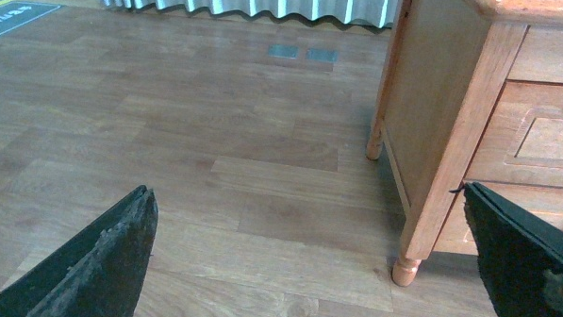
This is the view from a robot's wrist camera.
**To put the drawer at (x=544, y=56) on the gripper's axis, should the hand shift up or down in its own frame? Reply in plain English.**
In the tool frame, pointing straight at the drawer at (x=544, y=56) requires the gripper to move down.

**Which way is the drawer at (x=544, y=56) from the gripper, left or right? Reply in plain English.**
To center on the drawer at (x=544, y=56), the arm must translate right.

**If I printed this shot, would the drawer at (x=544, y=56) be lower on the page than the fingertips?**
No.

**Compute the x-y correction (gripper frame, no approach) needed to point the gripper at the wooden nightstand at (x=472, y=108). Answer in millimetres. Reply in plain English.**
The sideways and vertical offset from the gripper's axis to the wooden nightstand at (x=472, y=108) is 231 mm to the right and 135 mm down.

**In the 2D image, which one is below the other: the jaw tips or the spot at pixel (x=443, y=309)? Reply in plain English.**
The spot at pixel (x=443, y=309) appears below the jaw tips in the 2D image.

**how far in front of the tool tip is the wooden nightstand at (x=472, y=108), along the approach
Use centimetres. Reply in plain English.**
For the fingertips to be even with the wooden nightstand at (x=472, y=108), the arm must advance 31 cm.

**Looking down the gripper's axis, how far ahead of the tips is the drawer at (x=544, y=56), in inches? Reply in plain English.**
Counting only the direction the gripper points, the drawer at (x=544, y=56) is ahead of the jaw tips by 12 in.

